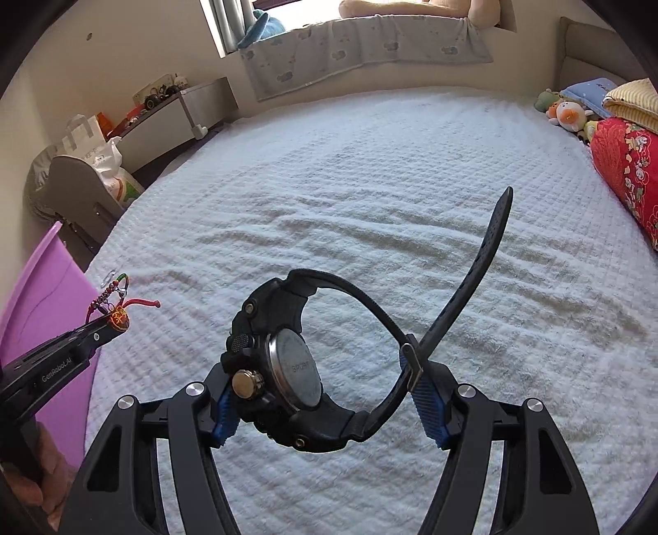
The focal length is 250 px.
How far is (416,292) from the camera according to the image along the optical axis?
8.81 inches

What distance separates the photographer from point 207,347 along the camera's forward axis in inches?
9.15

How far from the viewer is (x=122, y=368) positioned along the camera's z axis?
0.776 ft

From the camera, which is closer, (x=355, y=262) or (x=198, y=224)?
(x=355, y=262)

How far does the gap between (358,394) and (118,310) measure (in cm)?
20.4

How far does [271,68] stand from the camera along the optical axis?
843 mm

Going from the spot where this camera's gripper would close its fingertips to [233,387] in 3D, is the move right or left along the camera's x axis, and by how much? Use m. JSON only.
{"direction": "left", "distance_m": 0.039}

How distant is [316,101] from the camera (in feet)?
2.919

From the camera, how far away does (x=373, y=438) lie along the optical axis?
0.154 m

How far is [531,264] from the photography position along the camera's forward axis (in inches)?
8.27

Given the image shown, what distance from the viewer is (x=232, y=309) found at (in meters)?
0.258

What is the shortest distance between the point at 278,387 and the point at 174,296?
0.920 ft

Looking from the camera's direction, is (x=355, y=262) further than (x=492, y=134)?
No

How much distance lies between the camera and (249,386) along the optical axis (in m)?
0.084

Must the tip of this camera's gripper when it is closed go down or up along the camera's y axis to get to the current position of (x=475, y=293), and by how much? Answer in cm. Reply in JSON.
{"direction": "up", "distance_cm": 2.5}

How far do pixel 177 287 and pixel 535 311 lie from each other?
1.390 ft

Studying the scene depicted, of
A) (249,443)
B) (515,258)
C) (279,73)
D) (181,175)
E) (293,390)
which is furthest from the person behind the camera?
(279,73)

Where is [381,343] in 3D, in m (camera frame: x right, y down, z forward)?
(0.042, 0.051, 0.201)

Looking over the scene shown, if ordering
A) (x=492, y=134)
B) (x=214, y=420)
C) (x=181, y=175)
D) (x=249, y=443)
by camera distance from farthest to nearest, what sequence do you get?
(x=181, y=175)
(x=492, y=134)
(x=249, y=443)
(x=214, y=420)

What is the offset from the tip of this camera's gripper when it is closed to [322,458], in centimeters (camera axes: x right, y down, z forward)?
(-0.7, 9.2, 2.1)

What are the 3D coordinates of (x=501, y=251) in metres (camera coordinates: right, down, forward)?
(0.187, -0.032, 0.231)

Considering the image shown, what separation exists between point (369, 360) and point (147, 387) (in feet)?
0.808

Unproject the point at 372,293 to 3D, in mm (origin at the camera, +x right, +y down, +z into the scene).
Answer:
(40, 12, 235)

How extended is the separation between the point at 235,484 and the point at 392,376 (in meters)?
0.157

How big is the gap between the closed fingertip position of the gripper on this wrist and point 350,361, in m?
0.075

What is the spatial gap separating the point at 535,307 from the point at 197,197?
613 millimetres
